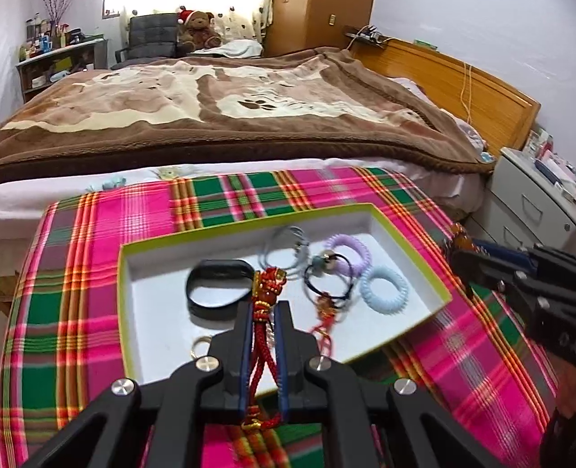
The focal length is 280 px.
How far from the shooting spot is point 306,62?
1.501 m

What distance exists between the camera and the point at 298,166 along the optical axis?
51.4 cm

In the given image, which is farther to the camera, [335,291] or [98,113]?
[98,113]

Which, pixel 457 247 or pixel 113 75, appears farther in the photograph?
pixel 113 75

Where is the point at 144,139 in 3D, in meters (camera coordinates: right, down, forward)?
(-0.256, -0.175, 0.432)

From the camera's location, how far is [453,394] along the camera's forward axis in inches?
7.44

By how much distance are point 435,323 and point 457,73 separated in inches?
58.80

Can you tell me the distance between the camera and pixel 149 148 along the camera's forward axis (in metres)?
0.432

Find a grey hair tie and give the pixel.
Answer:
(286,244)

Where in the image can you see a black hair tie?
[328,284]

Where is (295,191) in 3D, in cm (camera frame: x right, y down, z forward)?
(1.0, -5.7, 36.8)

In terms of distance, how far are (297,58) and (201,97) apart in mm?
1109

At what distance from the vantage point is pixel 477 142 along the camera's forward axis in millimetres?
998

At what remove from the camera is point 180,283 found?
0.761ft

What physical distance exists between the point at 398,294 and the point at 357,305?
53mm

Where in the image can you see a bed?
[221, 109]

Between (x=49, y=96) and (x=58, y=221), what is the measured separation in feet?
2.960

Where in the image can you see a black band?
(216,289)

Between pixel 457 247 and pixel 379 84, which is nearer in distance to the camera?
pixel 457 247

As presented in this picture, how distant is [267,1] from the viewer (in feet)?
5.995

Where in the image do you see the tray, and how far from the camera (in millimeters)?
(372, 330), 231 millimeters

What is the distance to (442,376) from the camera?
0.202 m

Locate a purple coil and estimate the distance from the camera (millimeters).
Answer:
(349,248), 304 millimeters
